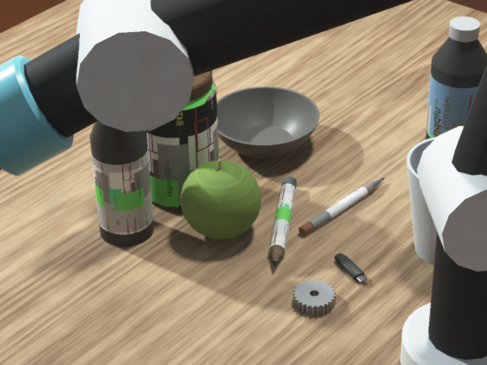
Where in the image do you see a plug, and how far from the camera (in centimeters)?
(350, 268), 115.2 centimeters

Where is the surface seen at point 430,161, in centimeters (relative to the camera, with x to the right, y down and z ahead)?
(14.3, -1.6, 96.1)

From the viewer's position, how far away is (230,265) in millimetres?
1172

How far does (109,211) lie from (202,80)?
151 millimetres

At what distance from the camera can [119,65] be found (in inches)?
32.31

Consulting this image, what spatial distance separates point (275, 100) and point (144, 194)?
0.248m

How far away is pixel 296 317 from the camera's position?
110.9cm

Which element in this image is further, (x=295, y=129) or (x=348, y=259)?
(x=295, y=129)

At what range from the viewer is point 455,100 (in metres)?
1.270

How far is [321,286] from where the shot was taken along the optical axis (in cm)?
112.7

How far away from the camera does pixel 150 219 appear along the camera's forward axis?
47.21 inches

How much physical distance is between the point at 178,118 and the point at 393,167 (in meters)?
0.251

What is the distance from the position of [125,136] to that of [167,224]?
128mm

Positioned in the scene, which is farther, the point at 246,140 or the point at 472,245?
the point at 246,140

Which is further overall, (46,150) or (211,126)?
(211,126)

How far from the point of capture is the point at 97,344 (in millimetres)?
1086

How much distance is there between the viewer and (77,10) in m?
1.603

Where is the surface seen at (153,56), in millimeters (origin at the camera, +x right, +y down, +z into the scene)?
(-59, -82, 820)
